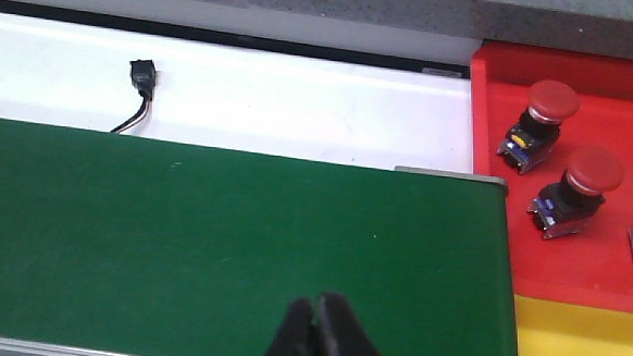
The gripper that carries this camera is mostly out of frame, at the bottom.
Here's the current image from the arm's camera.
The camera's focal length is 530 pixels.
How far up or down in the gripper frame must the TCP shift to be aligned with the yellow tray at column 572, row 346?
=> down 16.1 cm
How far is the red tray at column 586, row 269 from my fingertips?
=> roughly 35.7 cm
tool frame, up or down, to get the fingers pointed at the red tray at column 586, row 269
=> down
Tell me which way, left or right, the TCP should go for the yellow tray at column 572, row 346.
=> right
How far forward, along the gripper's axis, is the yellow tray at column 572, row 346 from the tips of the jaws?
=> roughly 21.7 cm
